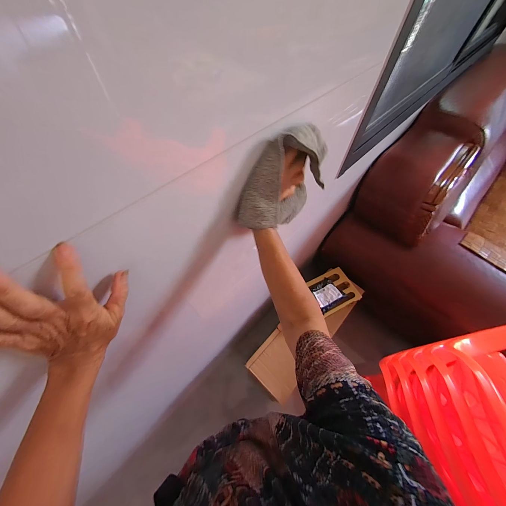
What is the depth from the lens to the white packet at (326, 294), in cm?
100.1
